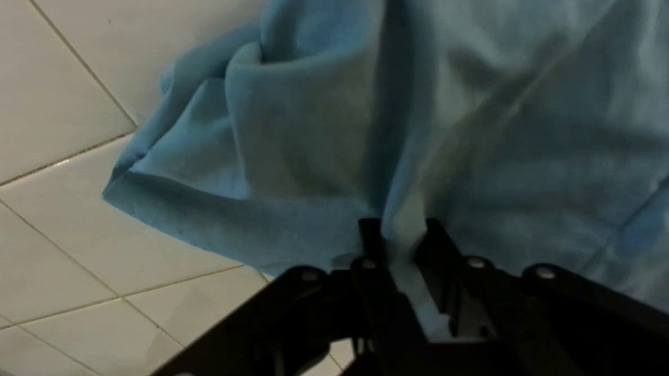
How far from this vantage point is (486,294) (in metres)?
0.10

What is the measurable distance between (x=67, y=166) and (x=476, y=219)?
21.0 centimetres

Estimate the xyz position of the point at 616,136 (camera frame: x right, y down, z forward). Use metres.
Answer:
(0.097, -0.018, 0.145)

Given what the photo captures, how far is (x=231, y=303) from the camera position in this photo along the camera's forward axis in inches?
12.10

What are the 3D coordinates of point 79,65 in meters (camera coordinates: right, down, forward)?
(-0.114, -0.055, 0.184)

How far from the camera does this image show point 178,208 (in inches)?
6.76

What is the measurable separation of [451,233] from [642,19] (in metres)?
0.09

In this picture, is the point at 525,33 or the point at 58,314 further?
the point at 58,314

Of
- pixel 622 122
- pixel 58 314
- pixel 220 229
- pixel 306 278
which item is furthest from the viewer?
pixel 58 314

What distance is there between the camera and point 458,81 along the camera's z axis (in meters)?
0.13

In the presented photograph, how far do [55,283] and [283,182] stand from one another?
24.7cm

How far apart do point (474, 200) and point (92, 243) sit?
0.779 feet

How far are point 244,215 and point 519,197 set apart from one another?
10.8 cm

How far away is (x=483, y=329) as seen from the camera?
102mm

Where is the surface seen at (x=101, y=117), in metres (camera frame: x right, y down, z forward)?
(-0.115, -0.034, 0.202)

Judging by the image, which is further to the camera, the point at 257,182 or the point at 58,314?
the point at 58,314

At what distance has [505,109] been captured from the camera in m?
0.14

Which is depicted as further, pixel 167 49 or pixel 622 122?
pixel 167 49

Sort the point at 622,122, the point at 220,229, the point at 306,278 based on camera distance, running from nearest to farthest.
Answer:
the point at 306,278
the point at 622,122
the point at 220,229

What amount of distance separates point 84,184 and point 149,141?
0.357 ft

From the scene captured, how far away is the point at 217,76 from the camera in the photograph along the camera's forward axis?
0.14m

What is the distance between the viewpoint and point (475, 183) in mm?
159

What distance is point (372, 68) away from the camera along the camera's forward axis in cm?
12.7
